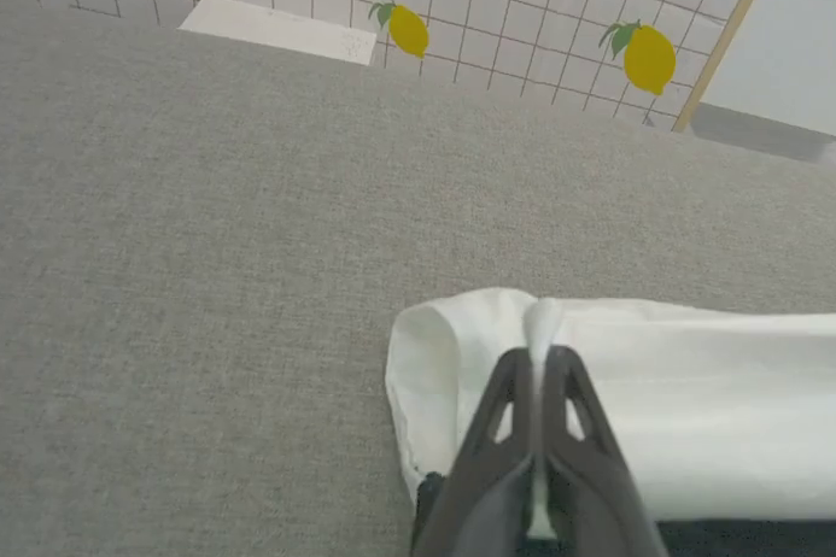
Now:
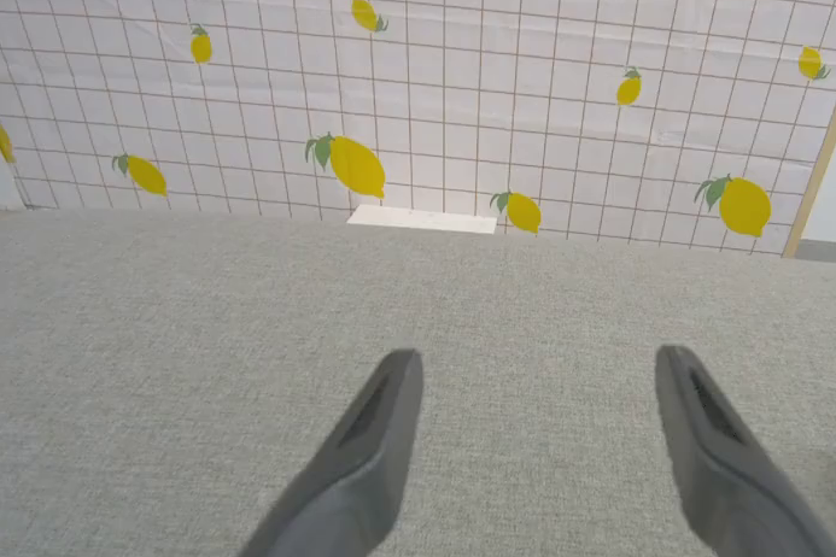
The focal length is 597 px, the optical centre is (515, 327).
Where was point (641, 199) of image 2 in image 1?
[542, 35]
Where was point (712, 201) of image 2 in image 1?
[617, 49]
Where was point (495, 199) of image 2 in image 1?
[375, 10]
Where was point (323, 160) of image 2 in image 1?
out of view
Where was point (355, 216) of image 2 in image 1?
[195, 13]
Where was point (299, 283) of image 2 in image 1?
[106, 114]
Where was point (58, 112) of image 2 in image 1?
out of view
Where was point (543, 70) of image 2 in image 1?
out of view
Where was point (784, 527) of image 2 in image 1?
moved
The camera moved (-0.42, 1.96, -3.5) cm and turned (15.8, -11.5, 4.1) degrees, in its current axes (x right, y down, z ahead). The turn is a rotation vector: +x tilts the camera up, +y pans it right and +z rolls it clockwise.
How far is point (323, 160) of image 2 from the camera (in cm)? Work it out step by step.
Same point in image 1: out of view, so can't triangulate
Depth ≈ 86.2 cm
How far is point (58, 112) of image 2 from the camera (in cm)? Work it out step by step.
Same point in image 1: out of view, so can't triangulate
Depth ≈ 83.8 cm
